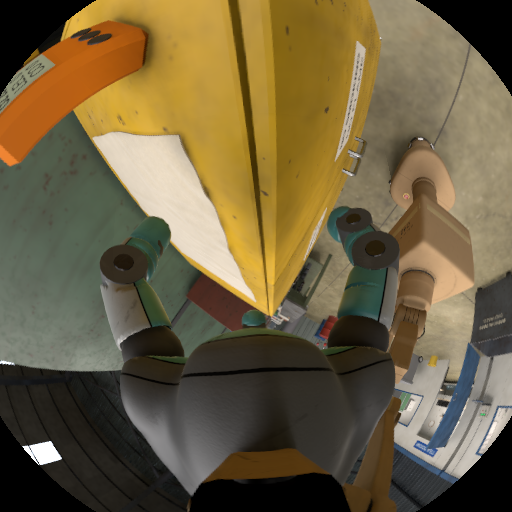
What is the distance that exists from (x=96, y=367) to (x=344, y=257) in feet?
8.74

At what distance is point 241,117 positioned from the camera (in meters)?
0.07

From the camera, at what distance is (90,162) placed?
0.894 feet

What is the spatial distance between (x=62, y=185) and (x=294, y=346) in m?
0.54

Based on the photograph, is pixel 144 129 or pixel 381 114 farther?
pixel 381 114

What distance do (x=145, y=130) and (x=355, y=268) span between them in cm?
19.6

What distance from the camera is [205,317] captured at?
1.39 meters

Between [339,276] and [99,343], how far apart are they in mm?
3002

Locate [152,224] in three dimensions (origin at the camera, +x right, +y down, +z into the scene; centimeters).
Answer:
(-5.8, -1.8, 8.9)

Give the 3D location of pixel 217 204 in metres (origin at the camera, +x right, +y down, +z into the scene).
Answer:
(-0.037, -0.050, 0.168)

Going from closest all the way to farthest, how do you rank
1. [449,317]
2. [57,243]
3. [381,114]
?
[57,243], [381,114], [449,317]

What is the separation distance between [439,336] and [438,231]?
3.69 meters

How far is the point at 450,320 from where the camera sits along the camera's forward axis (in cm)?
151.9

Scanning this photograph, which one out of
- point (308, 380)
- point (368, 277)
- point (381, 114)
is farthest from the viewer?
point (381, 114)

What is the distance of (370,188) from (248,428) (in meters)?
1.67

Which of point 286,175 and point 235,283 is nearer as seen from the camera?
point 286,175

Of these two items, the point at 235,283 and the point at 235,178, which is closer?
the point at 235,178

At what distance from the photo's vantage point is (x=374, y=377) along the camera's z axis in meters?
0.04

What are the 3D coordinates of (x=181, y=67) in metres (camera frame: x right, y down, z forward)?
(-0.039, -0.100, 0.053)

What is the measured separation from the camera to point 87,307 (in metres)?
0.42

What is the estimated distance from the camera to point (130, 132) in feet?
0.44

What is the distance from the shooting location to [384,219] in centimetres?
138.6

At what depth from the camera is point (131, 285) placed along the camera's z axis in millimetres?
59
